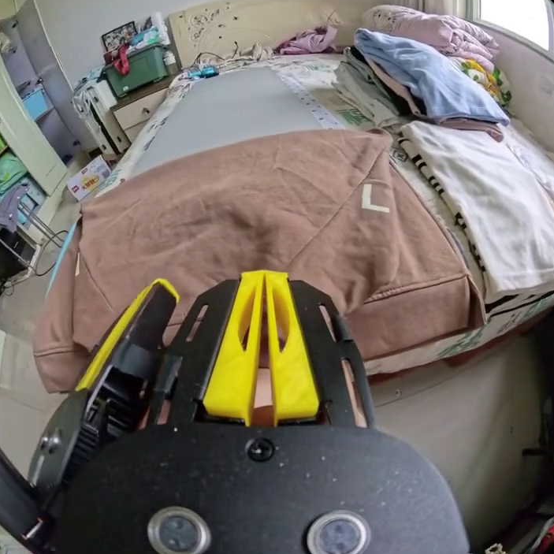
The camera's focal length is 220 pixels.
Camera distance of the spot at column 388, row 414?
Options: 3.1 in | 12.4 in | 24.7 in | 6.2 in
24.7 in
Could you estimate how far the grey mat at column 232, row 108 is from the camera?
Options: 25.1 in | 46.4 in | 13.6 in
25.1 in
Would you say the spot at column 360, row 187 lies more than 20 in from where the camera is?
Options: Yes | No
No
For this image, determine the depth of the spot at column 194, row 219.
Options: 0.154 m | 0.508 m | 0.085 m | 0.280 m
0.280 m
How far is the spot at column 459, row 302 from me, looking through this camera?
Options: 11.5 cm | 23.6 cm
23.6 cm
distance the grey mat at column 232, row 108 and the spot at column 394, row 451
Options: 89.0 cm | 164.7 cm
89.0 cm
